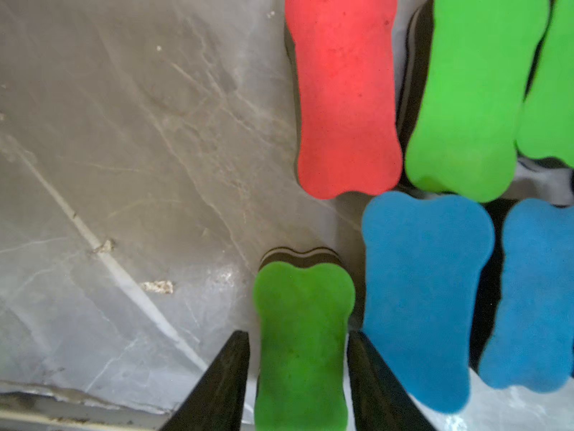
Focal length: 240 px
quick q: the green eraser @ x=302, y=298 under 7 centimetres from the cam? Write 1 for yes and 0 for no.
0
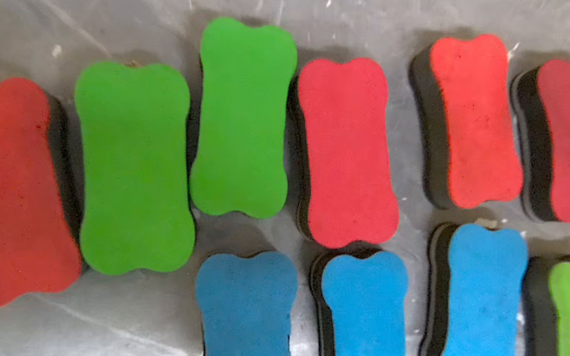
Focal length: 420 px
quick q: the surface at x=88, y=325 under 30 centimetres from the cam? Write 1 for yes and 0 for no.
1
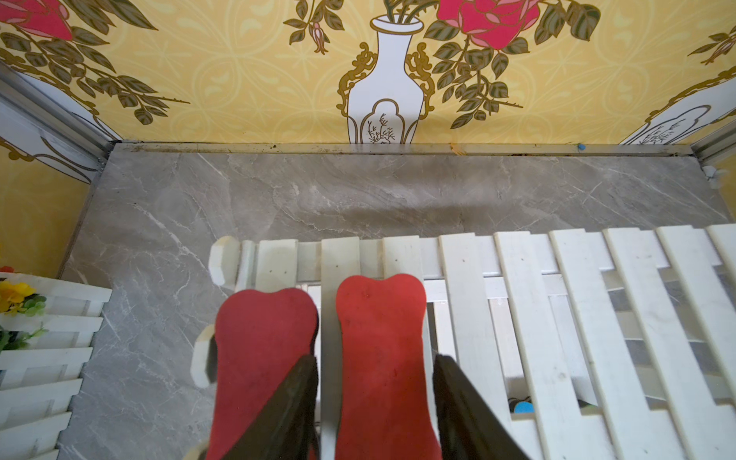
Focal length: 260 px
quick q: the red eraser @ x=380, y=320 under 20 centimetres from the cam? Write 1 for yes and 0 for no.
1
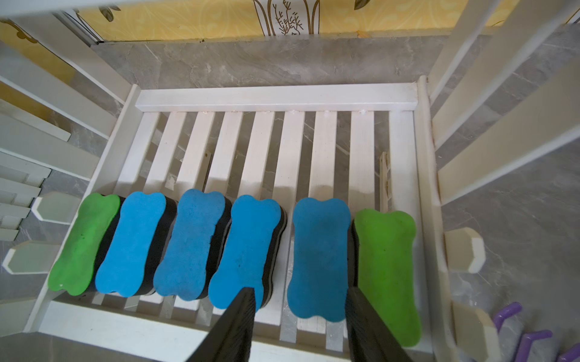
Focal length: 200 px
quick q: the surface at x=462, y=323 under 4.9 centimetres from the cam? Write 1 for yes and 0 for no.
0
